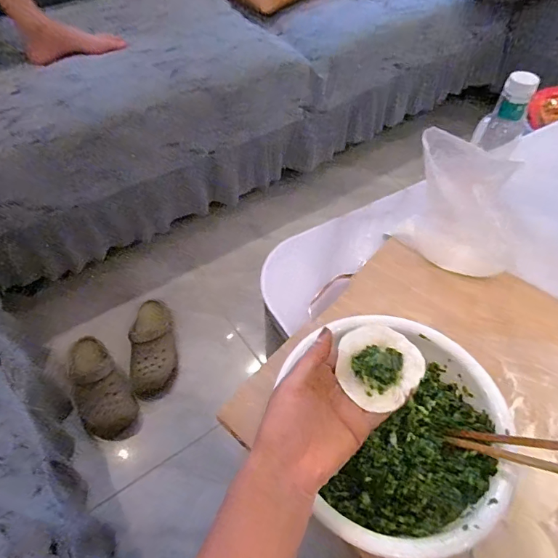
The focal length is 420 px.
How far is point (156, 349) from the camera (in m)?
0.998
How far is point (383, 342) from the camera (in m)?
0.347
